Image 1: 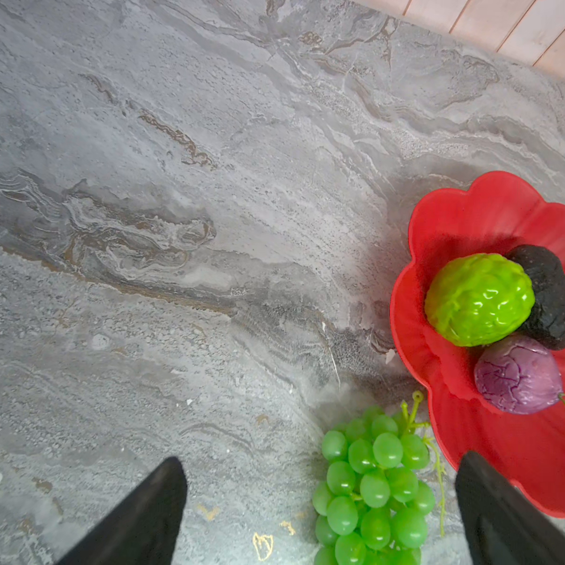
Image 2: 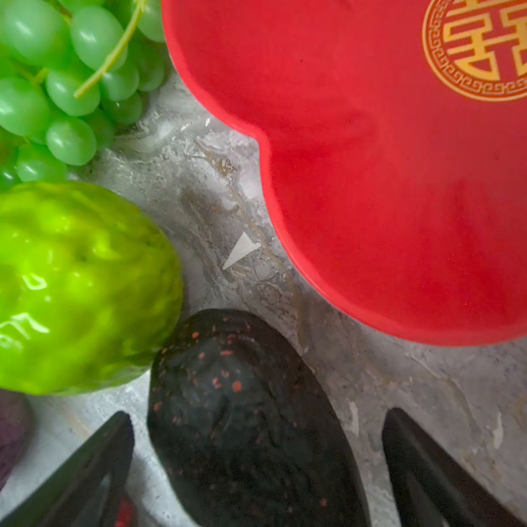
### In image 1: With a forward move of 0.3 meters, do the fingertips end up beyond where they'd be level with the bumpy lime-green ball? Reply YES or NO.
YES

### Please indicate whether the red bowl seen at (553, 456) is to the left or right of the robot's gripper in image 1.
right

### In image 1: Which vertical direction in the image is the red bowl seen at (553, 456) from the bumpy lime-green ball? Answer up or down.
down

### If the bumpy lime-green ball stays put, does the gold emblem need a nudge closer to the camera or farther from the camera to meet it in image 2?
closer

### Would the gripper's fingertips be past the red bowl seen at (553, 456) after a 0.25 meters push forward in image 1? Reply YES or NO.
YES

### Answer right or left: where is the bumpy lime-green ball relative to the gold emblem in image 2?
left

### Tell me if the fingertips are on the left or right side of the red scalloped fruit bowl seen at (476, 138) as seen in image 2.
left

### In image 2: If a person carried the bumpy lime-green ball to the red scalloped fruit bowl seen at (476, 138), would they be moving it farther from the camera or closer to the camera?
farther

